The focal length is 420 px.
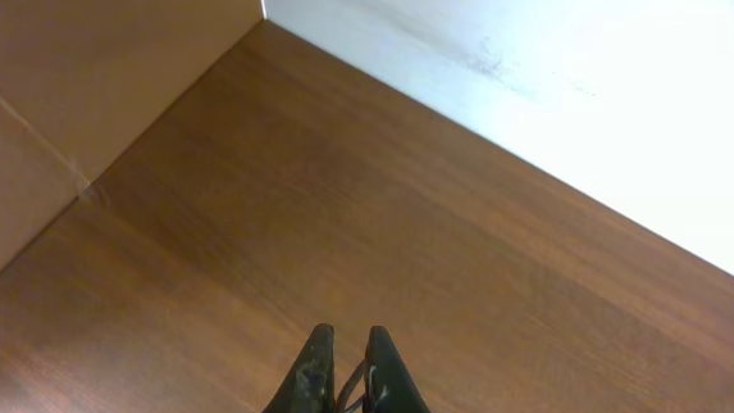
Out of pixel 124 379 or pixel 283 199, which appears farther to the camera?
pixel 283 199

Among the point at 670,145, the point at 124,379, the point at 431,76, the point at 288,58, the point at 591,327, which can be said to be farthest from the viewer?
the point at 288,58

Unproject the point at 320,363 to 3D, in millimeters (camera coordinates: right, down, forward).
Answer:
(-8, 28, 74)

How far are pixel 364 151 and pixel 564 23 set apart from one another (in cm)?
32.2

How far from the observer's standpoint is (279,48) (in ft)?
2.41

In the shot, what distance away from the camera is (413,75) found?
2.234 feet

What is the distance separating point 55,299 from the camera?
1.716 ft

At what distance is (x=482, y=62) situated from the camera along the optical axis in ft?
1.93

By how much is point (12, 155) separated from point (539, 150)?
71.0 centimetres

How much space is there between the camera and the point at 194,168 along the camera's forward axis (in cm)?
62.0

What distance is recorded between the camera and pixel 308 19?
711mm

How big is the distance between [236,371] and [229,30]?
0.54 m

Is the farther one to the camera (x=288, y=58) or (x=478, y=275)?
(x=288, y=58)

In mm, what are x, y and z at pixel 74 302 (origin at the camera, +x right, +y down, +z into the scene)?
(-376, 123, 524)

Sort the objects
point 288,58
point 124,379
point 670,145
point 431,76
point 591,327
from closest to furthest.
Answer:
point 124,379, point 670,145, point 591,327, point 431,76, point 288,58

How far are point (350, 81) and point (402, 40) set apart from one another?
0.13 meters

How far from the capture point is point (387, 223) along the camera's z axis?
62.0 cm

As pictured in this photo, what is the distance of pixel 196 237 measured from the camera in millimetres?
577

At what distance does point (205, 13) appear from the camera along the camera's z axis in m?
0.62

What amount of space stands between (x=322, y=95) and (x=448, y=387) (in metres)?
0.49

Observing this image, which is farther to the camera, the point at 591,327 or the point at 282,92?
the point at 282,92

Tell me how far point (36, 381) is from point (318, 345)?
23.04 inches

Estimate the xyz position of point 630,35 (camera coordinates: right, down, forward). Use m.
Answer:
(0.289, -0.187, 0.455)
